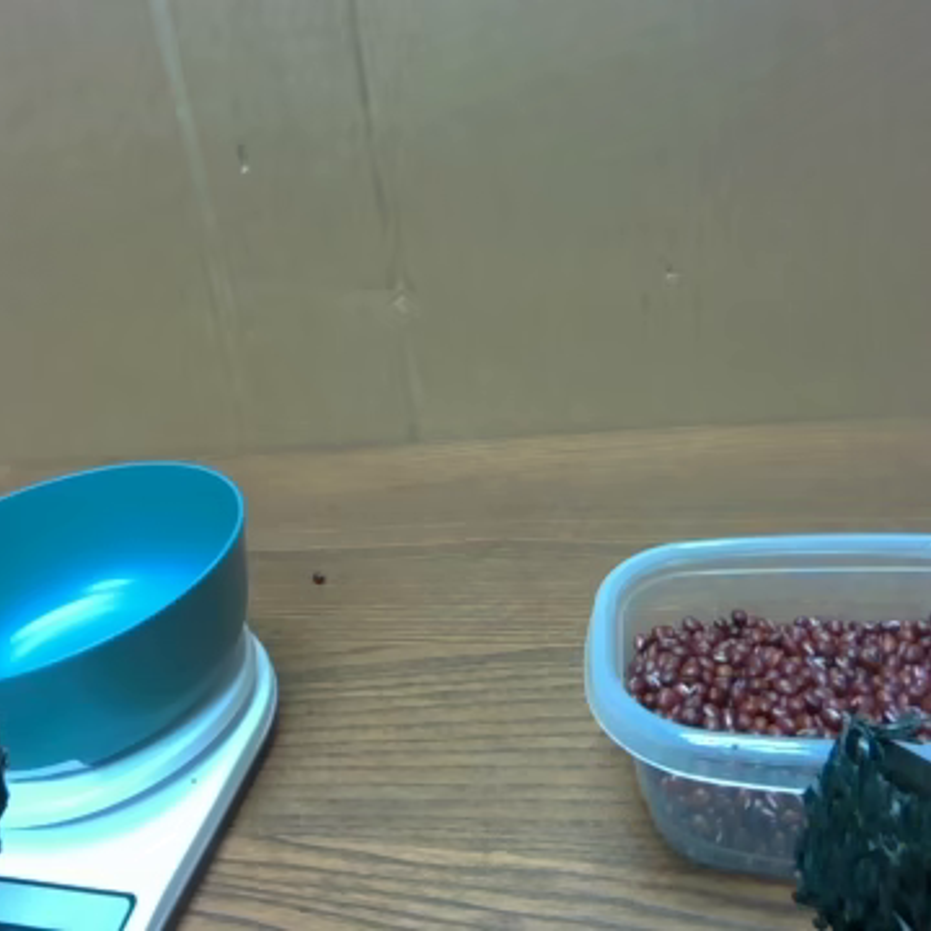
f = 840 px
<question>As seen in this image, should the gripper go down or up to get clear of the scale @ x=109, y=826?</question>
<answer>up</answer>
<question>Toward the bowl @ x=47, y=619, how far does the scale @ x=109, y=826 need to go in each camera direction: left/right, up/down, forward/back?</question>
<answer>6.5 cm left, 6.0 cm up and 9.5 cm forward</answer>
